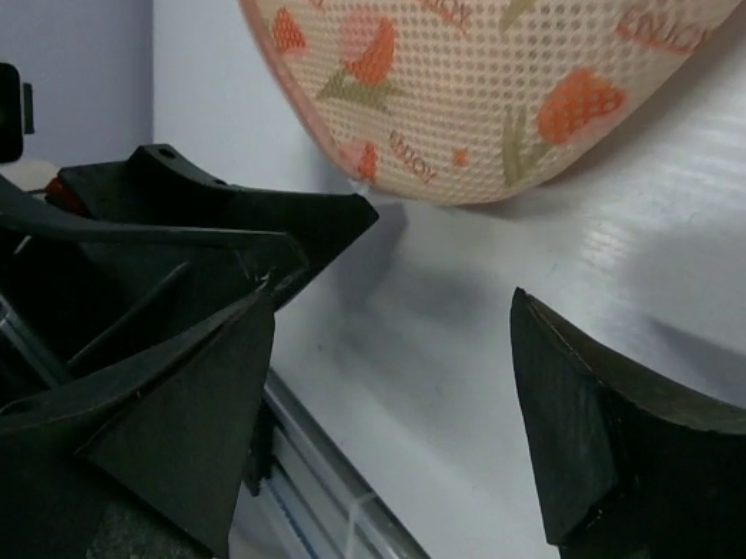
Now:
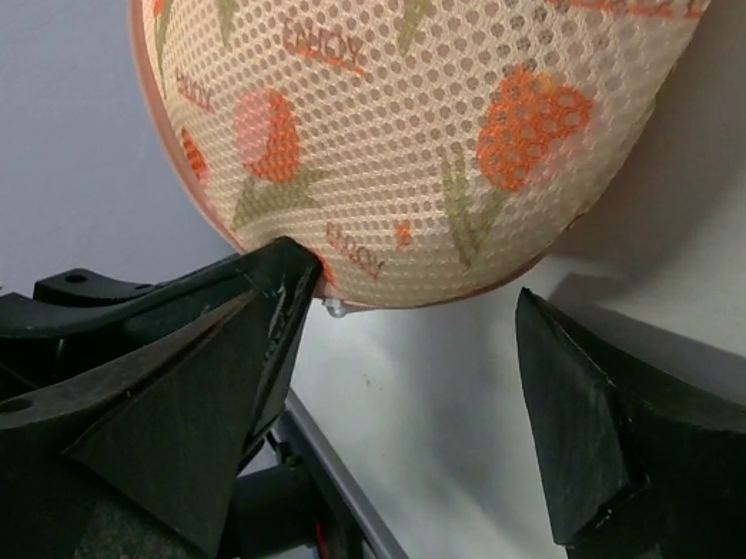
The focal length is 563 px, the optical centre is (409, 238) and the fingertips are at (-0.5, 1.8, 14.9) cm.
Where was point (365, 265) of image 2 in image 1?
[418, 172]
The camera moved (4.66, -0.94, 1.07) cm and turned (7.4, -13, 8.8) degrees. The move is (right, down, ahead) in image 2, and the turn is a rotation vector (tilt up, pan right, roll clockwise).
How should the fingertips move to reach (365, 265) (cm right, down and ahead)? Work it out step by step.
Match in image 1: (418, 172)
Lens distortion: small
Corrected for the turn = (418, 172) rotated by (-7.4, 13, -8.8) degrees = (543, 234)
Shift in x = 543 - 365 = 178 px
Pixels from centre = 543 - 409 = 134 px
Depth = (focal length * move right - pixels from centre * move ahead) / shift = (563 * 4.66 - 134 * 1.07) / 178 = (2623.58 - 143.38) / 178 = 2480.2 / 178 = 13.9 cm
Right of the camera = (x - centre x) * depth / focal length = (365 - 409) * 13.9 / 563 = -1.1 cm
Down from the camera = (y - centre y) * depth / focal length = (265 - 238) * 13.9 / 563 = 0.7 cm
Offset = (right, down, depth) - fingertips = (-1.1, 0.7, 13.9) - (-0.5, 1.8, 14.9) = (-0.6, -1.1, -1.0) cm
Between the fingers? maybe
